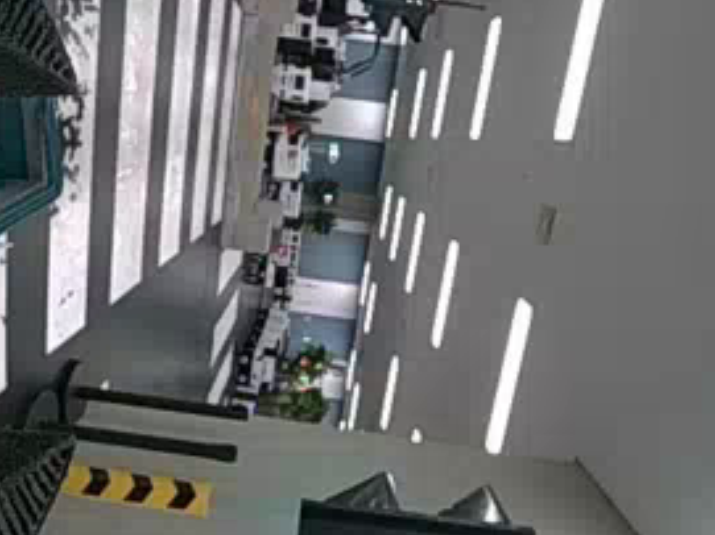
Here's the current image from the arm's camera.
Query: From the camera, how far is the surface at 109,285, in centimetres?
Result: approximately 303.5 cm
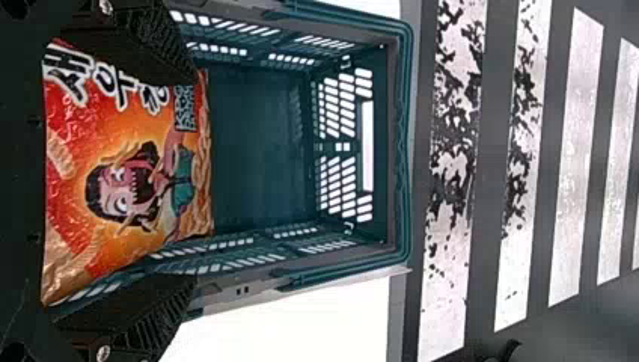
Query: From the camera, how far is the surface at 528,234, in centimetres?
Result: approximately 225.6 cm
